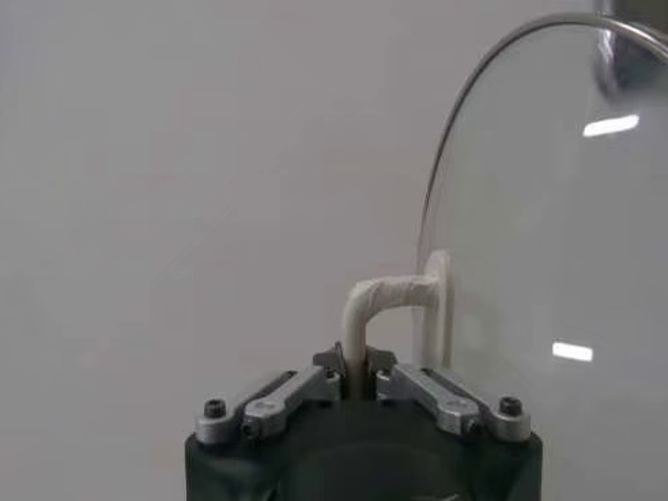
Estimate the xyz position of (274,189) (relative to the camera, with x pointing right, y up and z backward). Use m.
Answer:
(-0.084, 0.084, -0.622)

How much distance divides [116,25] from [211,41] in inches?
6.32

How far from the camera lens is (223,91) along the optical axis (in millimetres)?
646

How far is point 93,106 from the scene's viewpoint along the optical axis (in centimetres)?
67.5

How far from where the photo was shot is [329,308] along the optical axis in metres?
0.60

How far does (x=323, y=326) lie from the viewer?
1.958 feet

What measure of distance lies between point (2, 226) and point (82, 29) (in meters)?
0.33

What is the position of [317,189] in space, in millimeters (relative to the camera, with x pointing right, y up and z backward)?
(-23, 82, -612)

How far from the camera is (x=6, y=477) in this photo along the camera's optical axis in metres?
0.65

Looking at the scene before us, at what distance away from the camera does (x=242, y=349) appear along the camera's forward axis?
61.1 centimetres

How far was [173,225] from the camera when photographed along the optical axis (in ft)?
2.10

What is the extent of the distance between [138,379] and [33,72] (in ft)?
1.66

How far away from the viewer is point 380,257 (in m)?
0.59

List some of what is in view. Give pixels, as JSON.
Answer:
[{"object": "handle", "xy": [381, 302]}, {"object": "cover", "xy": [596, 272]}]

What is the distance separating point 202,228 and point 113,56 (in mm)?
307
